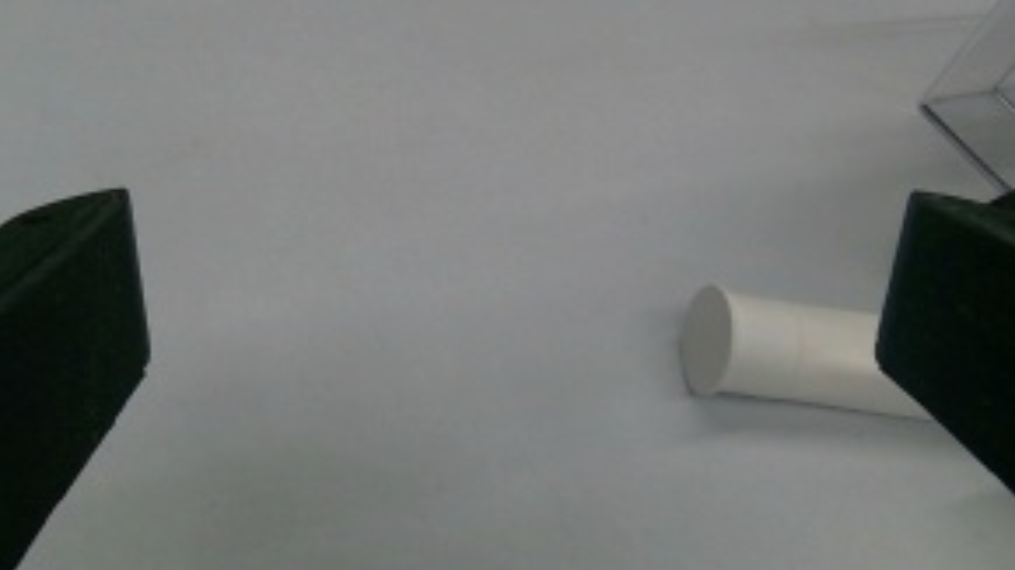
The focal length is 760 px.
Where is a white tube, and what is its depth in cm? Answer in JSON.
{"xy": [768, 347], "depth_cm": 18.4}
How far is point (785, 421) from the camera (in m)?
0.20
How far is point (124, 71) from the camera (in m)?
0.24
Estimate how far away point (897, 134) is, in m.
0.28
